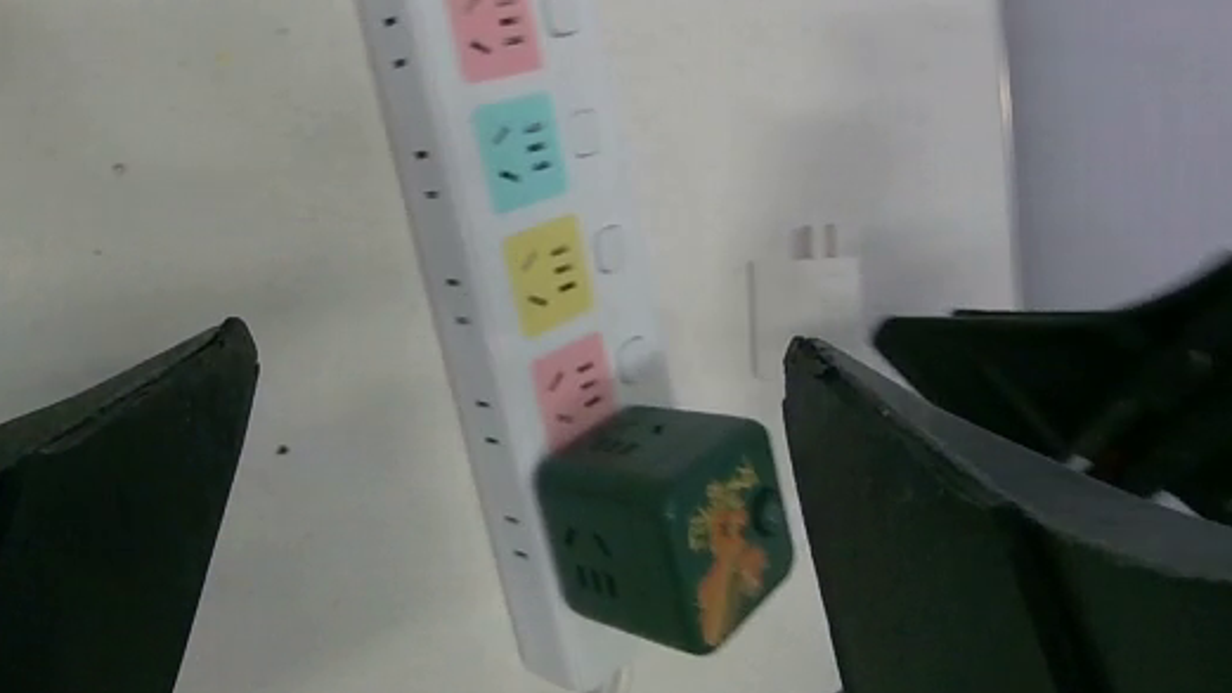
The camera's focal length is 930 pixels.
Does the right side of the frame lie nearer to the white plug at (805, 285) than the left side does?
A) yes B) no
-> A)
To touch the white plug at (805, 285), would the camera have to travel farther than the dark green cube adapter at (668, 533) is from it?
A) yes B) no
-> A)
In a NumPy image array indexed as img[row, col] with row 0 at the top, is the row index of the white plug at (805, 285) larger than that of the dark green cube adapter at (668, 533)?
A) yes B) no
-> B)
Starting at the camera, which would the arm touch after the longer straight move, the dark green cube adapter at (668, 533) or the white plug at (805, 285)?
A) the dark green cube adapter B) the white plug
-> B)
